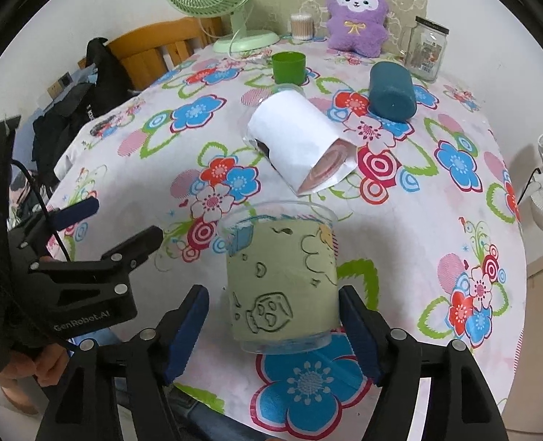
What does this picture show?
A black robotic gripper reaches around a clear cup with a green patterned item inside, on a table with a floral cloth, with a white cup, a purple stuffed toy and a glass jar further back.

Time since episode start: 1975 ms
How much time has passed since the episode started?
1975 ms have passed since the episode started.

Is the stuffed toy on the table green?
No, it's purple.

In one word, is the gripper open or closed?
Open

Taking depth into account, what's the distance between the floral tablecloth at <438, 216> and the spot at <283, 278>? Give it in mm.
179 millimetres

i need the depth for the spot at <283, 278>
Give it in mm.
101 millimetres

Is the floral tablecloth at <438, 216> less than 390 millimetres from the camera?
yes

